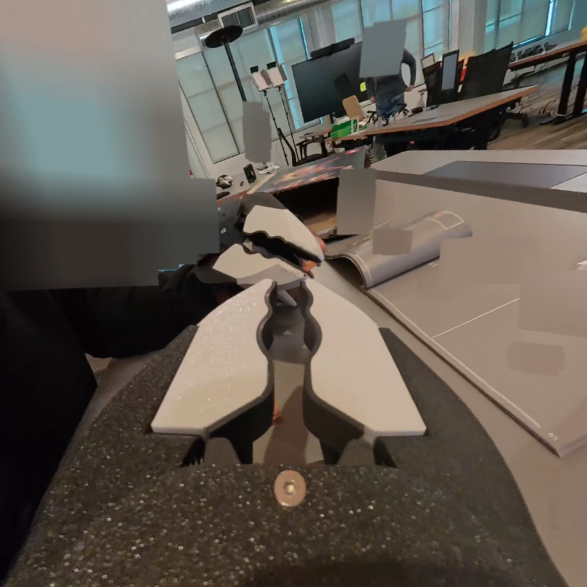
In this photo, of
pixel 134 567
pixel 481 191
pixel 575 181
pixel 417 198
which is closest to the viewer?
pixel 134 567

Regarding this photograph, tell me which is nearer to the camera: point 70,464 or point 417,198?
point 70,464

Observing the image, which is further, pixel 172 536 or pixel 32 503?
pixel 32 503

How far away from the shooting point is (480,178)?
46.7 cm

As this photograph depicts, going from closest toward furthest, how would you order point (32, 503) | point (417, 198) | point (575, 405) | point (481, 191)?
point (575, 405), point (32, 503), point (481, 191), point (417, 198)

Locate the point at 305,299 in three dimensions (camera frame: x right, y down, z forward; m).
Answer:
(0.005, 0.003, 0.120)

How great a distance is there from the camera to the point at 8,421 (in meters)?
0.200

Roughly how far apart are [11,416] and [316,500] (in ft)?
0.915

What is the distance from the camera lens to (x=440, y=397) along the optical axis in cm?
7.1

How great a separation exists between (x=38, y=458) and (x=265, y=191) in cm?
49.2

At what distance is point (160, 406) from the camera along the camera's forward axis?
0.066 metres

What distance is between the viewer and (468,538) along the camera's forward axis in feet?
0.142

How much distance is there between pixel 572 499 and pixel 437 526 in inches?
5.33

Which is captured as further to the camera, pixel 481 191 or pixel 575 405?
pixel 481 191

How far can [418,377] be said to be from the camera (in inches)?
3.04

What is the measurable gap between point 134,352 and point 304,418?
0.326 metres

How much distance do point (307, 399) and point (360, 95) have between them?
548.3 centimetres

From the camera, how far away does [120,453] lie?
5.6 centimetres

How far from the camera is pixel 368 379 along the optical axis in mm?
76

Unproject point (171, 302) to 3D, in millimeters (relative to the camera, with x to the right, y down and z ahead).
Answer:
(-142, 11, 311)

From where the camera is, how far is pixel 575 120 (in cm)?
334.5

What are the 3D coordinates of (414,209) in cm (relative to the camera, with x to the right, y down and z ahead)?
(19.4, -13.4, 44.2)
